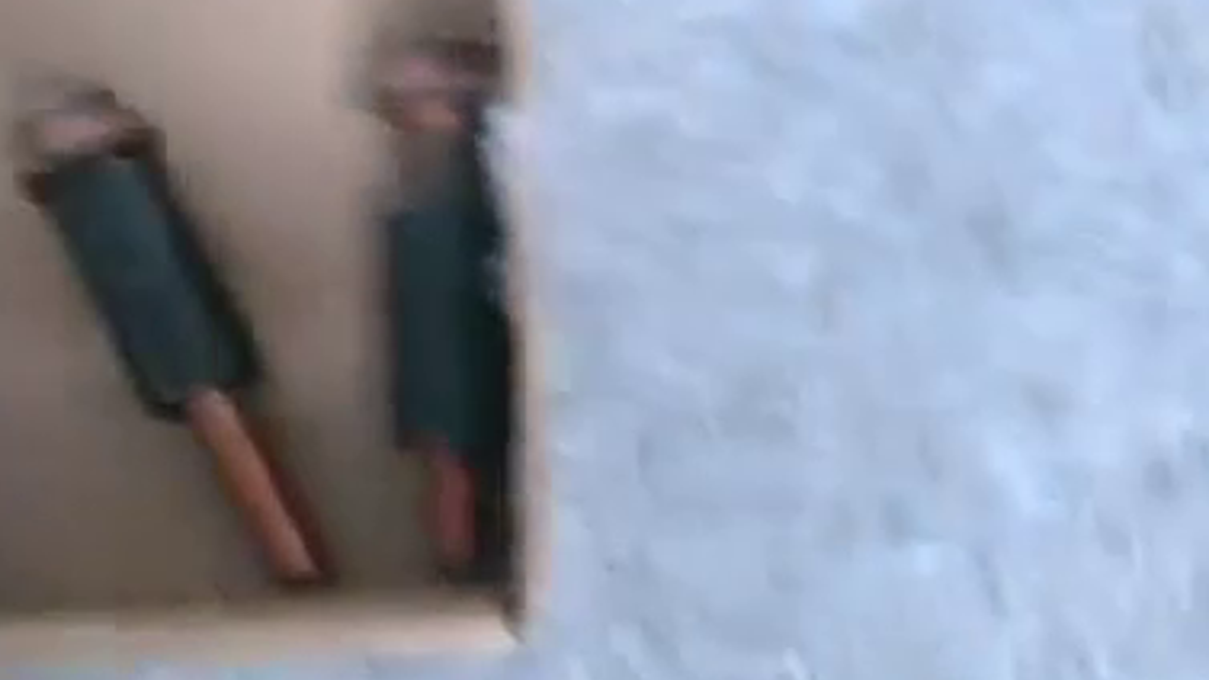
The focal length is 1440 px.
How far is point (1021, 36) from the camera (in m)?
0.220
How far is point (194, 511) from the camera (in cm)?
21.7
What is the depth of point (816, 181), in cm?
22.0
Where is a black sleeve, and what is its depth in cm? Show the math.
Position in the image: (139, 267)
Edge pixels: (88, 157), (204, 386)
Span in pixels = sqrt((204 - 88)^2 + (386 - 157)^2) = 257 px
True span: about 3.5 cm
Distance from the camera = focal length * true span / span in pixels = 1440 * 3.5 / 257 = 19.6 cm
